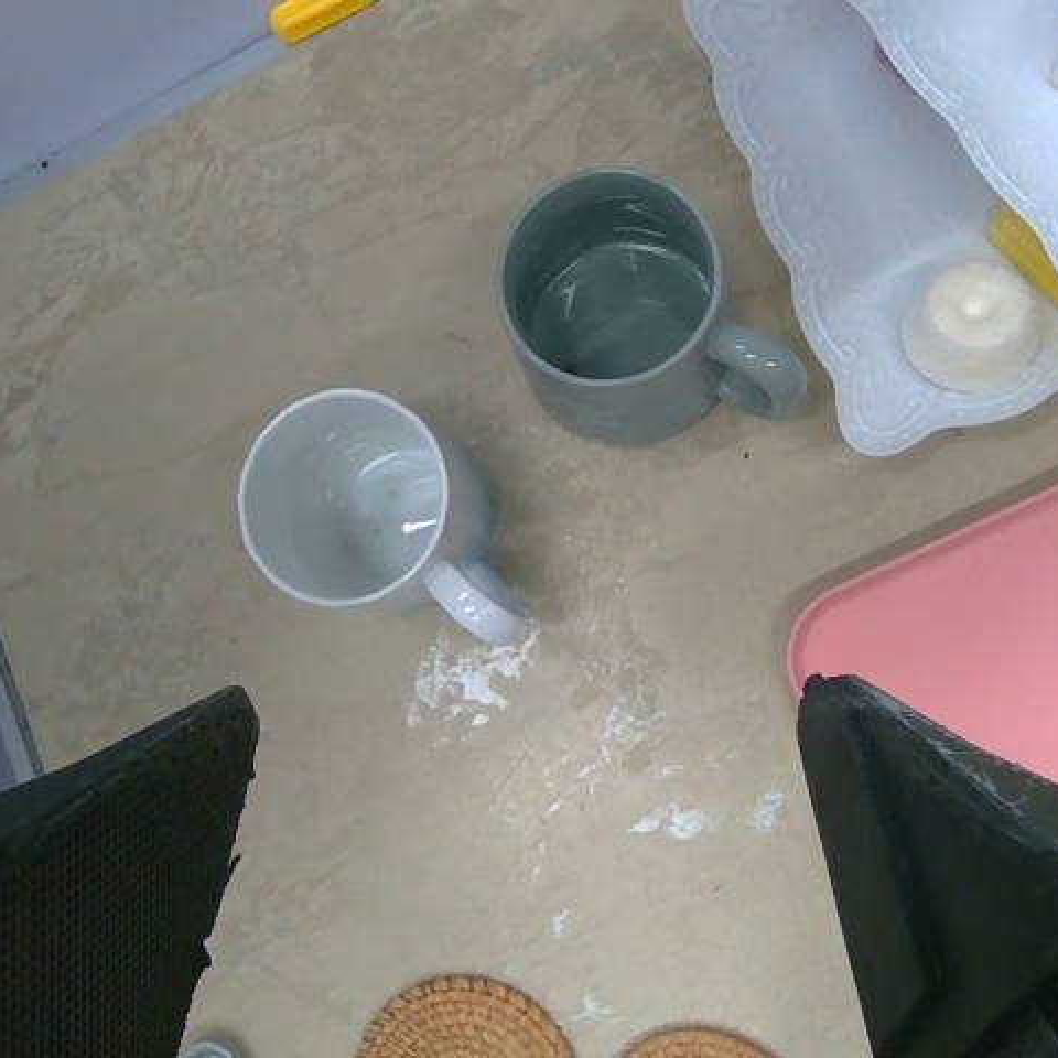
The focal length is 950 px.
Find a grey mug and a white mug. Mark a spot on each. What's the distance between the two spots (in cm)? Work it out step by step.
Grey mug: pixel (627, 402), depth ≈ 38.6 cm
White mug: pixel (366, 505), depth ≈ 45.7 cm
Difference in the image plane ≈ 12.9 cm
Depth difference = 45.7 − 38.6 = 7.1 cm
Straight-line distance = √(difference in the image plane² + depth difference²) = √(12.9² + 7.1²) = 14.7 cm
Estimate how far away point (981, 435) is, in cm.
42.5
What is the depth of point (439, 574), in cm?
37.5
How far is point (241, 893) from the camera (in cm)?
45.2
